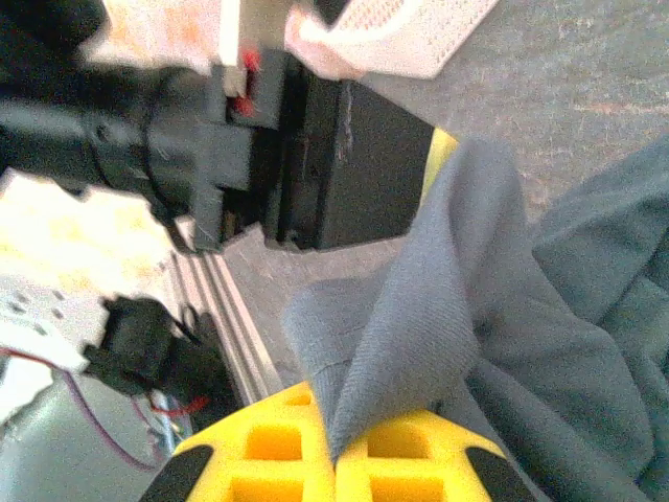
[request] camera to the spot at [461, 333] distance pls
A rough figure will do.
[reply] 79mm.
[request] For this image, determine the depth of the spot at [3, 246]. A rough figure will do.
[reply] 605mm.
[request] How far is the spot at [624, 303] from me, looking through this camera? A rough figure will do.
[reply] 222mm.
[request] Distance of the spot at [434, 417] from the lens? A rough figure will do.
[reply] 73mm.
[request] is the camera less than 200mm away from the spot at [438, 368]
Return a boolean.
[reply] True
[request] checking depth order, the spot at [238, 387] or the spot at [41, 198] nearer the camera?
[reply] The spot at [238, 387].
